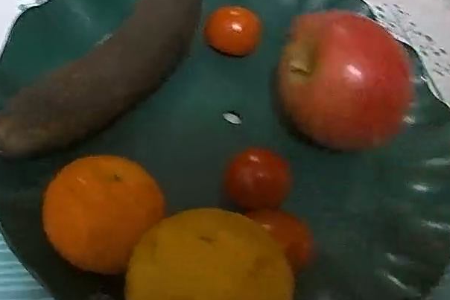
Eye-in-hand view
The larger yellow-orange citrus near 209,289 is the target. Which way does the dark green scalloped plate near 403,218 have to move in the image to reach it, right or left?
Left
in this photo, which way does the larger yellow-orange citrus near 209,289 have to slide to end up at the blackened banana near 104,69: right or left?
Left
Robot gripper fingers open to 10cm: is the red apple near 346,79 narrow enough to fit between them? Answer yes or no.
Yes
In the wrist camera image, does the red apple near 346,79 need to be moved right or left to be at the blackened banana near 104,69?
Left
